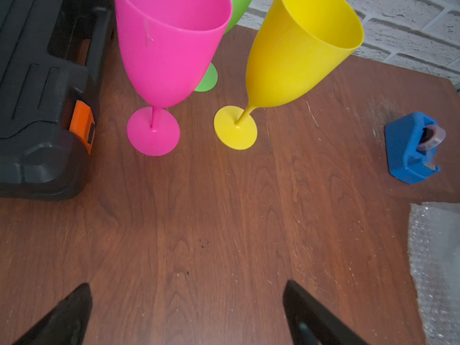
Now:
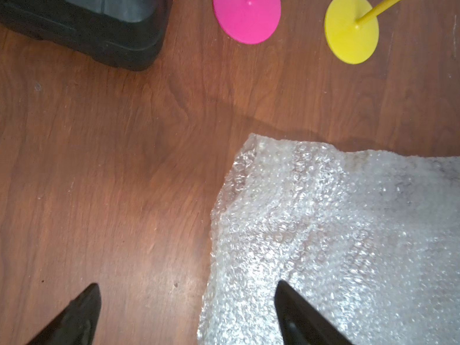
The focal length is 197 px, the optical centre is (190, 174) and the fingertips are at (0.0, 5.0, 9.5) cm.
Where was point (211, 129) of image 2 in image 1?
[140, 227]
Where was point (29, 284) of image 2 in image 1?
out of view
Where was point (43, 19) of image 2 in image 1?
out of view
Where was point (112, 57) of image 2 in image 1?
[43, 198]
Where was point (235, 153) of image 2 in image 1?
[164, 241]
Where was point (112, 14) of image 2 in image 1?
[31, 180]
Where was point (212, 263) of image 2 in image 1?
out of view
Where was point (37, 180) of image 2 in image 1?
out of view
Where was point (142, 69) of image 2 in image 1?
[72, 196]
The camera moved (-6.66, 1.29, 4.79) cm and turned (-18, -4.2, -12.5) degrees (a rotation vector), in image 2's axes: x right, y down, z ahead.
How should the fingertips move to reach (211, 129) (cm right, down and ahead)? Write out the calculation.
Match in image 1: (140, 227)
Lens distortion: small
Without the rotation = (140, 227) rotated by (18, 4.2, 12.5) degrees = (153, 154)
Disparity in x = 153 - 211 = -58 px
Pixels from centre = 153 - 190 = -37 px
Depth = (focal length * move right - pixels from centre * move ahead) / disparity = (197 * (-6.66) - (-37) * 4.79) / (-58) = (-1312.02 - (-177.23)) / (-58) = -1134.79 / (-58) = 19.6 cm
Right of the camera: about 2.1 cm
Down from the camera: about -4.1 cm
Offset = (right, down, depth) - fingertips = (2.1, -4.1, 19.6) - (0.0, 5.0, 9.5) = (2.1, -9.1, 10.1) cm
Between the fingers? no
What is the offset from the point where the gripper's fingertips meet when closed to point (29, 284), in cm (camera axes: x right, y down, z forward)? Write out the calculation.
Match in image 1: out of view, so can't triangulate
Estimated depth: about 16.8 cm
Right of the camera: about -13.8 cm
Down from the camera: about 8.8 cm
Offset = (right, down, depth) - fingertips = (-13.8, 8.8, 16.8) - (0.0, 5.0, 9.5) = (-13.8, 3.8, 7.3) cm
Between the fingers? no
